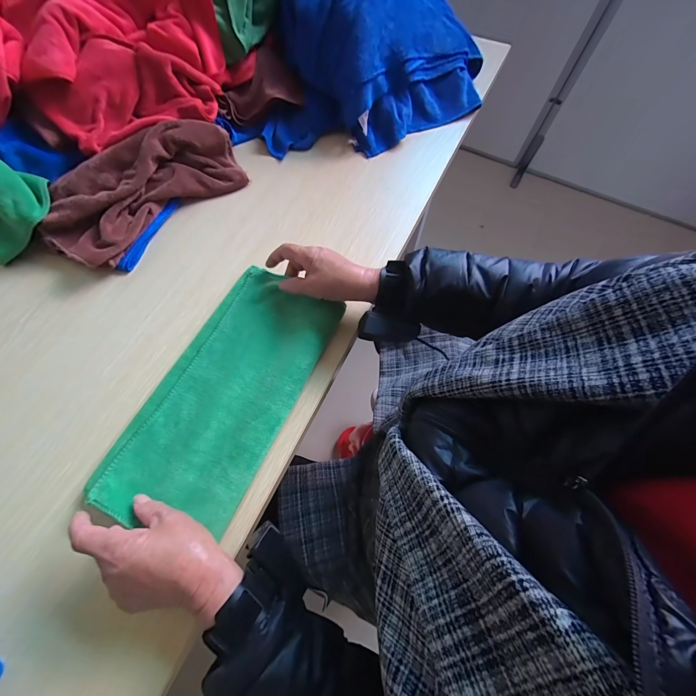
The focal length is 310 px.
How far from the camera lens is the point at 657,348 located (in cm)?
14.8

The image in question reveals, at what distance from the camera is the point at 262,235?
499 mm

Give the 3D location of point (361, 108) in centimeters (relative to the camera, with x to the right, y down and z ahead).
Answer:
(2.2, -40.5, 52.6)

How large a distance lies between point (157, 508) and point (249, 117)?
644mm

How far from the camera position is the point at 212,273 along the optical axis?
1.563 feet

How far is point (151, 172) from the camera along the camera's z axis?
476 mm

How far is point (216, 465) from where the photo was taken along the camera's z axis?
33.7 cm

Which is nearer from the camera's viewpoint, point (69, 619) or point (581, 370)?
point (581, 370)

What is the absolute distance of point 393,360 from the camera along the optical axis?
58.8cm

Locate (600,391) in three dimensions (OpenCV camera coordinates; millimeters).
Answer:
(125, 22, 155)

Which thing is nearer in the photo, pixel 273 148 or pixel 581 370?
pixel 581 370

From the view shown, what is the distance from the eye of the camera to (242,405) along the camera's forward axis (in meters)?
0.36

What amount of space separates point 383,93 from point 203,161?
0.33m

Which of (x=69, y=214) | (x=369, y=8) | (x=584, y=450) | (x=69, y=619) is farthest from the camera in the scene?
(x=369, y=8)

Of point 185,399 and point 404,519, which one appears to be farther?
point 185,399

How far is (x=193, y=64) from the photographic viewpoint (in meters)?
0.54

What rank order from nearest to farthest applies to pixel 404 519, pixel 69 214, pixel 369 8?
pixel 404 519 → pixel 69 214 → pixel 369 8

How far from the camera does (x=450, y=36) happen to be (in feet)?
1.87

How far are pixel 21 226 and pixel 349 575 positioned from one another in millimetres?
661

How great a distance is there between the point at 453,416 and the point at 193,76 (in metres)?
0.65

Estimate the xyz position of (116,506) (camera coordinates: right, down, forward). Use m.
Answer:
(-0.236, 0.162, 0.319)

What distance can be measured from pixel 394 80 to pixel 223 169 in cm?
32.9

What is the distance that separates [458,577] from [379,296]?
0.870ft
